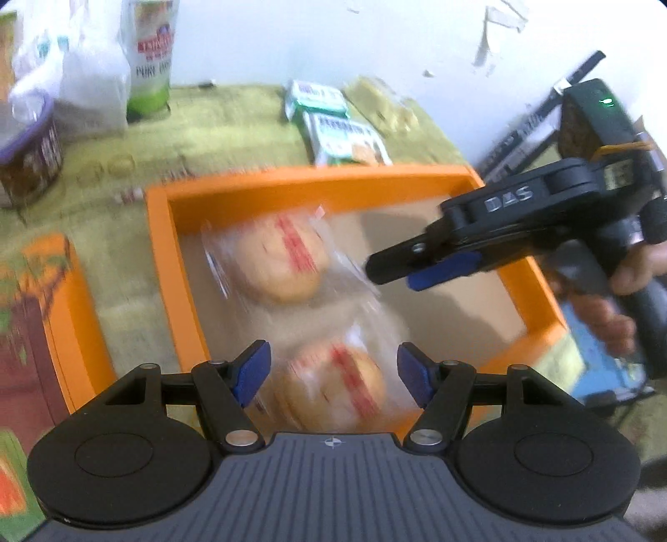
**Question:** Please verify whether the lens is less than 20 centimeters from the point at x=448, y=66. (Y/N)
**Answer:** N

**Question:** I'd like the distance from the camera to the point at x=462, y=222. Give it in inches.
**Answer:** around 4.4 inches

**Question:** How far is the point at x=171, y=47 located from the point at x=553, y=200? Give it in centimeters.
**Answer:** around 36.8 centimeters

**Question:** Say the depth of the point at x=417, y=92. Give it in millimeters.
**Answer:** around 534 millimeters

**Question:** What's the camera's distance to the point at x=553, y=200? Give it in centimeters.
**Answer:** around 9.5 centimeters

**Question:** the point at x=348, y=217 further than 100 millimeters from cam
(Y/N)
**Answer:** Y

